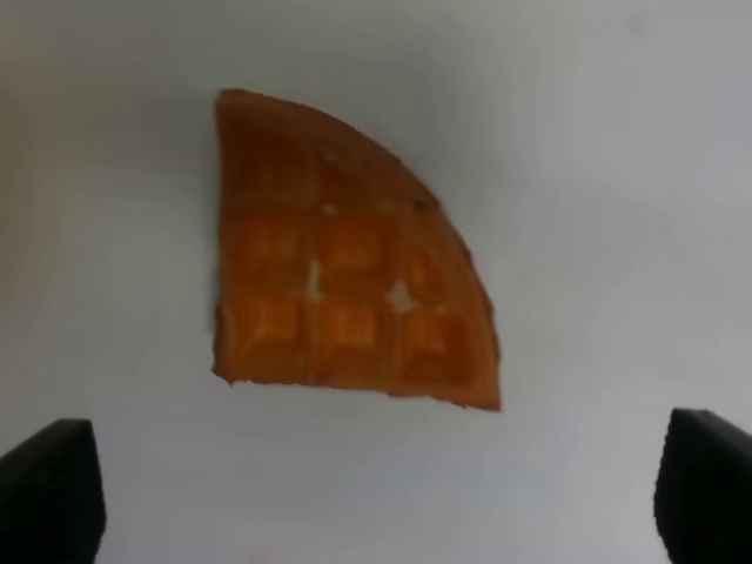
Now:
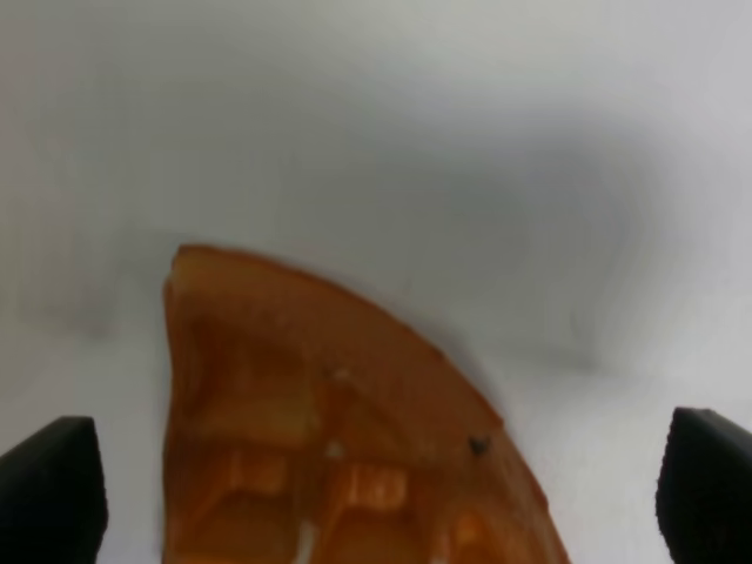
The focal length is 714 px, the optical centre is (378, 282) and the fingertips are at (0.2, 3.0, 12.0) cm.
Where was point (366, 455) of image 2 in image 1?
[349, 211]
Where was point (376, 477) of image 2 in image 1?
[357, 226]
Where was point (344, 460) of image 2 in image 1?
[335, 215]
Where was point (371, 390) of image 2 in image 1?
[350, 168]
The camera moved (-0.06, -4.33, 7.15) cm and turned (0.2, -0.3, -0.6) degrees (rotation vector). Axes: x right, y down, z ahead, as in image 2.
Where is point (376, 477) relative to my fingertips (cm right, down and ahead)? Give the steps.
Match in image 1: (357, 226)
Lens distortion: small
Corrected for the turn = (357, 226) rotated by (-0.2, 0.3, 0.6) degrees = (361, 228)
Shift in y = 228 - 477 = -249 px
Pixels from centre = 228 - 282 = -54 px
Depth = (focal length * move down - pixels from centre * move ahead) / shift = (714 * (-4.33) - (-54) * 7.15) / (-249) = (-3091.62 - (-386.1)) / (-249) = -2705.52 / (-249) = 10.9 cm
Right of the camera = (x - centre x) * depth / focal length = (376 - 378) * 10.9 / 714 = 0.0 cm
Down from the camera = (y - centre y) * depth / focal length = (477 - 282) * 10.9 / 714 = 3.0 cm
Offset = (right, down, depth) - fingertips = (0.0, 3.0, 10.9) - (0.2, 3.0, 12.0) = (-0.2, 0.0, -1.1) cm
Between the fingers? yes
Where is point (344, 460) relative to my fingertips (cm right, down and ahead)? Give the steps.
Match in image 1: (335, 215)
Lens distortion: small
Corrected for the turn = (335, 215) rotated by (-0.2, 0.3, 0.6) degrees = (339, 217)
Shift in y = 217 - 460 = -243 px
Pixels from centre = 217 - 282 = -65 px
Depth = (focal length * move down - pixels from centre * move ahead) / shift = (714 * (-4.33) - (-65) * 7.15) / (-243) = (-3091.62 - (-464.75)) / (-243) = -2626.87 / (-243) = 10.8 cm
Right of the camera = (x - centre x) * depth / focal length = (344 - 378) * 10.8 / 714 = -0.5 cm
Down from the camera = (y - centre y) * depth / focal length = (460 - 282) * 10.8 / 714 = 2.7 cm
Offset = (right, down, depth) - fingertips = (-0.5, 2.7, 10.8) - (0.2, 3.0, 12.0) = (-0.7, -0.3, -1.2) cm
Between the fingers? yes
